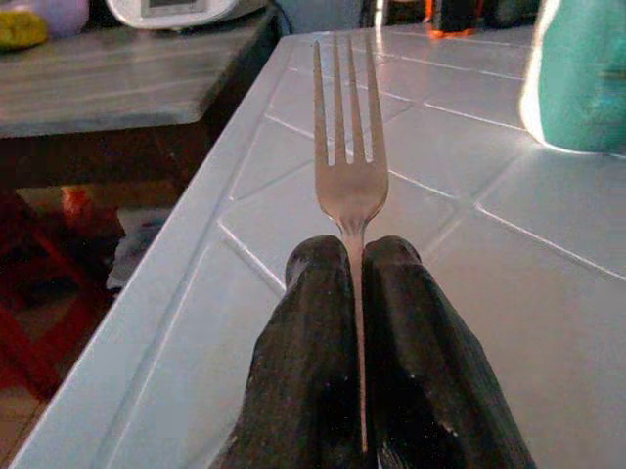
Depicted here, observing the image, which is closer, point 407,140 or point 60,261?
point 407,140

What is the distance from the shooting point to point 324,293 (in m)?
0.07

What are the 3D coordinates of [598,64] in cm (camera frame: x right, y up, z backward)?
(15.0, 8.7, -20.7)

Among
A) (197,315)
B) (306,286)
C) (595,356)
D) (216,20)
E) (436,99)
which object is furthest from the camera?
(216,20)

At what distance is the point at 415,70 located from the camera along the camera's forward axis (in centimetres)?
42.1

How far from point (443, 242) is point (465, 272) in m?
0.02

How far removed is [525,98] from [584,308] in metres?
0.17

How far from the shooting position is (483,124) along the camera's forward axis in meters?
0.29

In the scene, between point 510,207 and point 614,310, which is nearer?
point 614,310

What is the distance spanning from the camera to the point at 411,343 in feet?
0.20

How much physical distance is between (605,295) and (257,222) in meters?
0.16

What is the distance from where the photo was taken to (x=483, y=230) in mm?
191

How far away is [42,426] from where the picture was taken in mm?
128

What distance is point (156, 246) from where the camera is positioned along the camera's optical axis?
20.4 centimetres

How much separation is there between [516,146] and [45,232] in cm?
105.7

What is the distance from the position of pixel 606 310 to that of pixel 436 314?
0.12 meters

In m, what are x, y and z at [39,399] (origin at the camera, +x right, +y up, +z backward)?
(-0.660, -0.409, -0.950)

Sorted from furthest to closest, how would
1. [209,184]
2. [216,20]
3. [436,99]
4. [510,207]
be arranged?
[216,20]
[436,99]
[209,184]
[510,207]

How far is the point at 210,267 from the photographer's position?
0.613ft

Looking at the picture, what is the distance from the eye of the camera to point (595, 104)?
0.716 ft

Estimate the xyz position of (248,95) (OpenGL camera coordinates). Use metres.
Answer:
(-0.066, 0.138, -0.404)

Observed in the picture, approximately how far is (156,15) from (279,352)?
2.632 feet

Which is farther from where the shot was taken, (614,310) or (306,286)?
(614,310)
